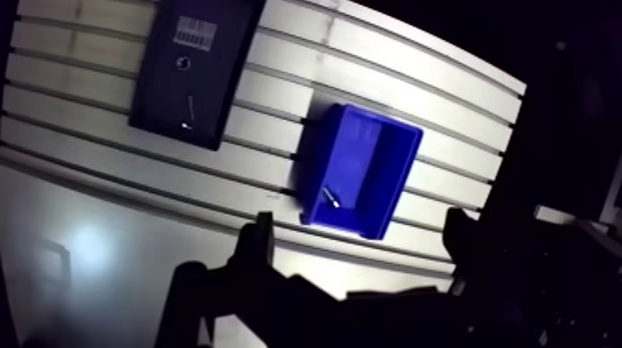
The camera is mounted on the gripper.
**distance from camera to the blue bin at pixel (379, 157), in centimetres? Format: JSON**
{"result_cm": 47.7}

**Estimate depth: the white label at pixel (196, 34). Measure in centimetres. Format: JSON**
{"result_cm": 40.9}

**please estimate depth for the slim screw at pixel (190, 109)
Measure in centimetres. Format: JSON**
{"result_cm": 43.6}

**What is the Euclidean distance between the point at (143, 69) and the white label at pixel (196, 34), in centimetres? Format: JSON**
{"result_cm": 8.0}

**Work out which of the dark tray at pixel (237, 73) and the point at (403, 231) is closer to the camera. Format: JSON**
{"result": "dark tray at pixel (237, 73)"}

**How far are the dark tray at pixel (237, 73) and the blue bin at pixel (379, 157) from each other, in centimetres? Format: JSON**
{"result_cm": 21.9}

**Tell me the distance from the viewpoint to the point at (314, 44). Measure in centimetres. Format: JSON**
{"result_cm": 43.9}

